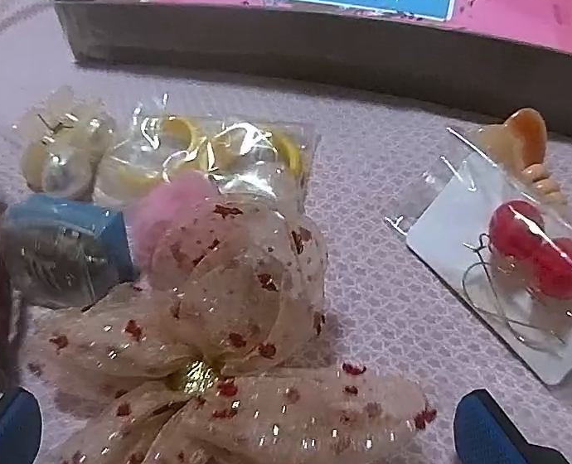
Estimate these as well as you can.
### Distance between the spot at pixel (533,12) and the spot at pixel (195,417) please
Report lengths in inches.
~11.1 in

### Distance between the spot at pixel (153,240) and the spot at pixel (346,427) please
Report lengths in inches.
~3.1 in

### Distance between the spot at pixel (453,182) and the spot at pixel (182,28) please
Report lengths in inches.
~5.8 in

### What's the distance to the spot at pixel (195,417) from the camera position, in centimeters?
About 11.8 cm.

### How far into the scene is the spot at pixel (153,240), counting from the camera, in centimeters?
The depth is 14.8 cm.

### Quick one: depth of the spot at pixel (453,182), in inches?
About 6.4 in.

